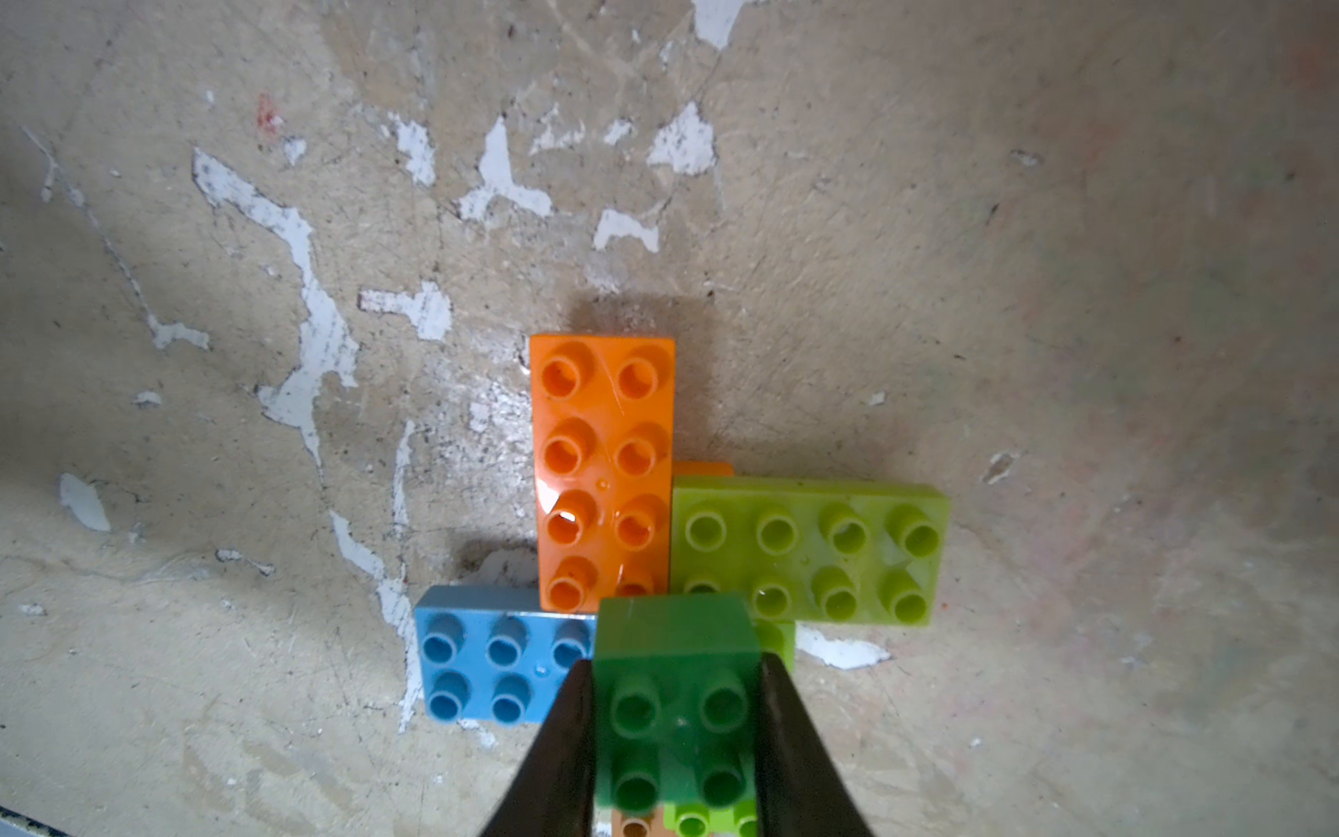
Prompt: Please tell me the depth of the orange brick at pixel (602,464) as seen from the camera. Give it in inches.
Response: 4.2 in

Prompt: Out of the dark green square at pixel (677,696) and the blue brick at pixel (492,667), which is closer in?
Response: the dark green square

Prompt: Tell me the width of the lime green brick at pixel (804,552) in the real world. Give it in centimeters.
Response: 3.2 cm

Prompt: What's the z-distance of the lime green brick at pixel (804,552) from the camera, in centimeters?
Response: 11.1 cm

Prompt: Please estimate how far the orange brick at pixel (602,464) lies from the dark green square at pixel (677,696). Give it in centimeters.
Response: 4.6 cm

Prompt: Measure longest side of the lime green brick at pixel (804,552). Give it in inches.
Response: 2.5 in

